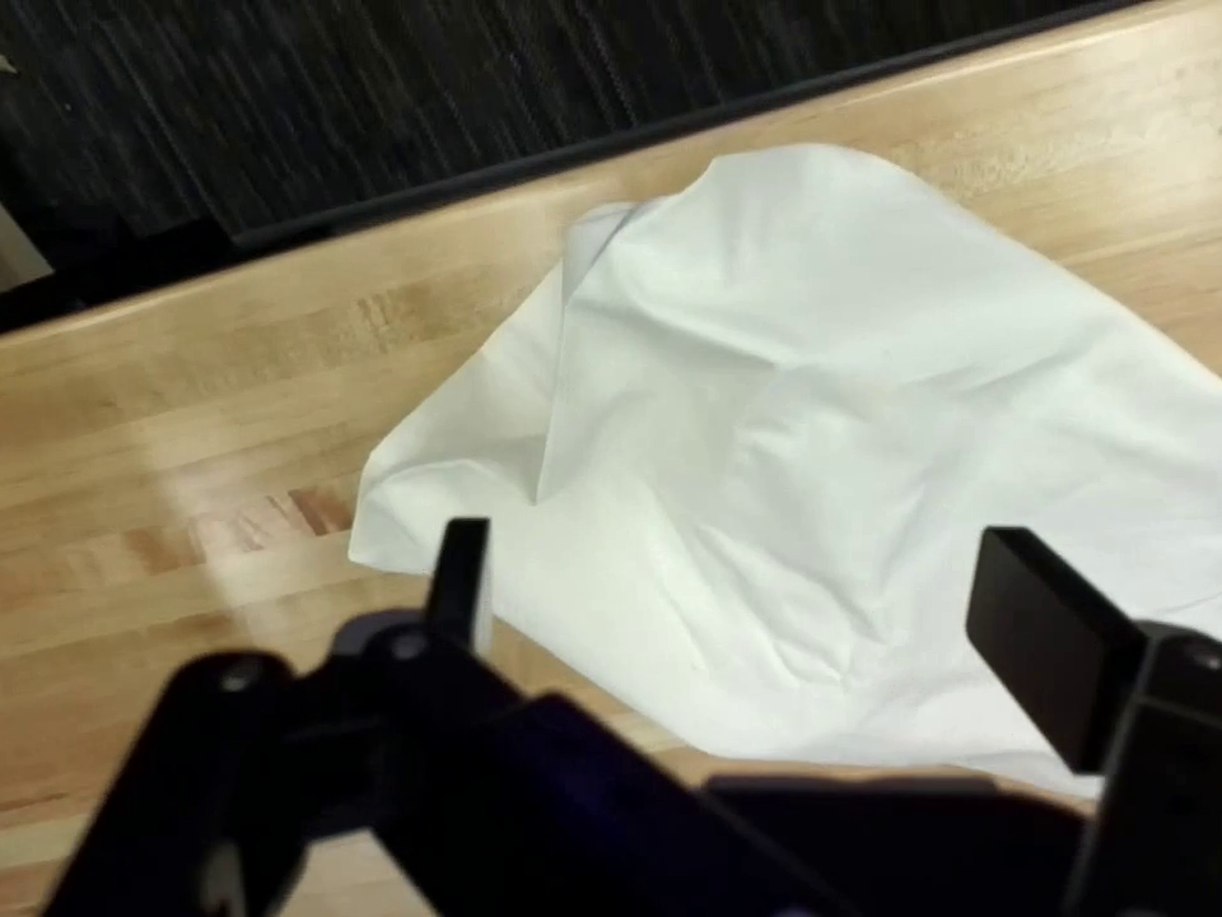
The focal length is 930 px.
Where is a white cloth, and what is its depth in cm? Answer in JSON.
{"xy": [807, 420], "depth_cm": 29.0}
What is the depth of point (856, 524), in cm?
30.7
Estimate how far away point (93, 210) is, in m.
1.481
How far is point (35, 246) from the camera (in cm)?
127.8
